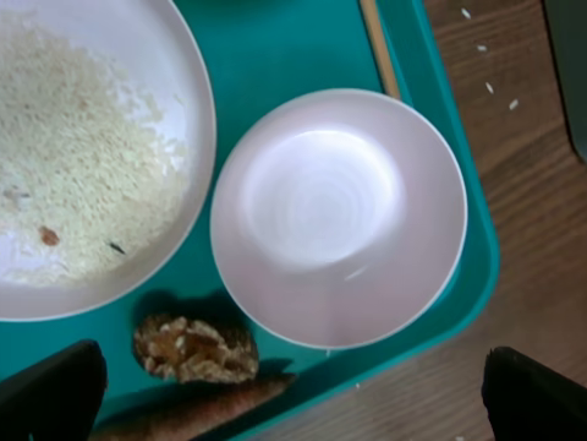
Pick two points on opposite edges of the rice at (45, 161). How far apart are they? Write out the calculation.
True size ≈ 12.6 cm
Opposite edges: (45, 30), (45, 283)
Size in the image = 283 − 30 = 253 px
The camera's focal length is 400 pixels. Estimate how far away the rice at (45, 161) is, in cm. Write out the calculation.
Distance from the camera = focal length × true size ÷ size in the image = 400 × 12.6 ÷ 253 = 19.9 cm
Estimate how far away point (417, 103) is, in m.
0.22
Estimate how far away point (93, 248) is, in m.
0.21
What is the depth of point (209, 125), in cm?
19.1
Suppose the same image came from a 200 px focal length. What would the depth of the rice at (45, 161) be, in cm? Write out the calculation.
Distance from the camera = focal length × true size ÷ size in the image = 200 × 12.6 ÷ 253 = 10.0 cm
